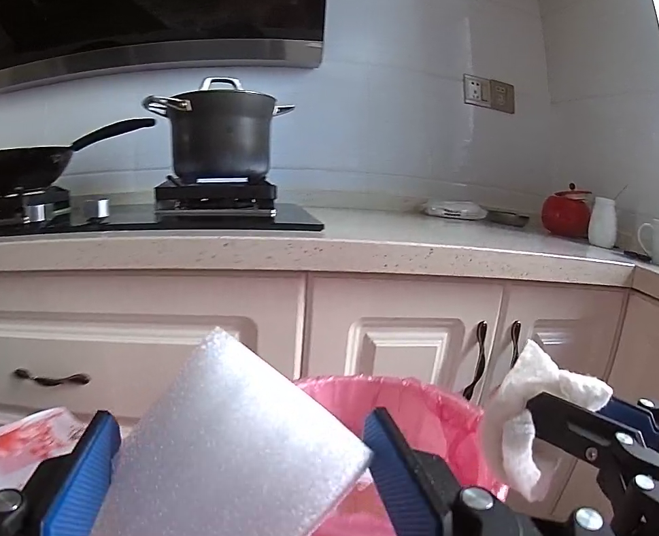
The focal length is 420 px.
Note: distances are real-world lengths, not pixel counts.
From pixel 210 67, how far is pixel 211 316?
74.6 cm

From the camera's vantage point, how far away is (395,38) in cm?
103.9

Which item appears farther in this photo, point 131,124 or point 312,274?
point 131,124

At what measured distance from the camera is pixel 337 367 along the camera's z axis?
574mm

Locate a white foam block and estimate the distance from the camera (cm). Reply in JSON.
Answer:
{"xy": [224, 490], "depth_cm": 8.9}

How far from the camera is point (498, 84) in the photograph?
1.108m

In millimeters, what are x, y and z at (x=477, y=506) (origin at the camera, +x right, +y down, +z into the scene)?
(31, 44, 69)

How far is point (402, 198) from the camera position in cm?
113.2

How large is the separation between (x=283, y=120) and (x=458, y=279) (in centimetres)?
68.0

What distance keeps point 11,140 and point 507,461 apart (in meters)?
1.292

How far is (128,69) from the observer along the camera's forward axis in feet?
2.993

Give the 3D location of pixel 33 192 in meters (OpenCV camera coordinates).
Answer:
(-0.573, -0.168, 0.672)

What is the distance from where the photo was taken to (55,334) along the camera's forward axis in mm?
495

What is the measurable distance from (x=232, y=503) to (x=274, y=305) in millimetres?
451

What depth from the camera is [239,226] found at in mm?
557

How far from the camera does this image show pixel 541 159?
3.847 feet

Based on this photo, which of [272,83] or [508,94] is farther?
[508,94]
